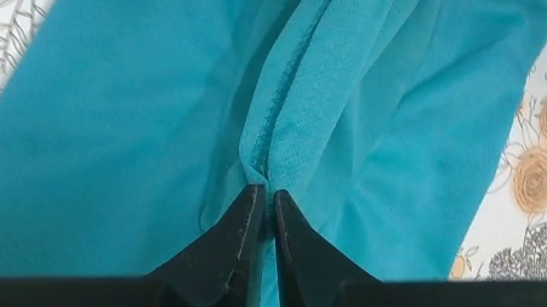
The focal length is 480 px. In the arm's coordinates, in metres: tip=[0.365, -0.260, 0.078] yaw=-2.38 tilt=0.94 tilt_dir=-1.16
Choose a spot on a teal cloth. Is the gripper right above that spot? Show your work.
Teal cloth: pixel (249, 29)
Spot straight below the gripper: (259, 195)
Error right in the image ≈ 0.015 m, after correcting for the viewing angle (in raw pixels, the point is left of the landing spot)
Error up in the image ≈ 0.063 m
Image right, in the arm's axes = (cos(yaw), sin(yaw)) = (cos(-2.38), sin(-2.38)) = (-0.724, -0.690)
Image up, in the arm's axes = (-sin(yaw), cos(yaw)) = (0.690, -0.724)
Move = error right · image right + error up · image up = 0.015 · (-0.724, -0.690) + 0.063 · (0.690, -0.724) = (0.033, -0.056) m
Goal = tip + move = (0.365, -0.260) + (0.033, -0.056) = (0.398, -0.316) m
Length of the move = √(0.033² + (-0.056)²) = 0.065 m
Lined up (within 0.02 m)? 0.065 ≥ 0.02, so no
